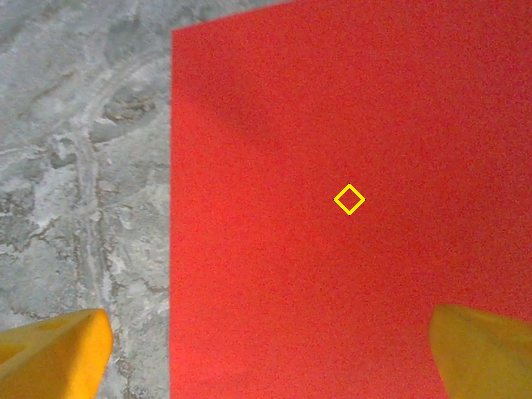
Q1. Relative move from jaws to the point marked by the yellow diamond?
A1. 1.2 inches to the right, 0.7 inches up, 1.8 inches forward

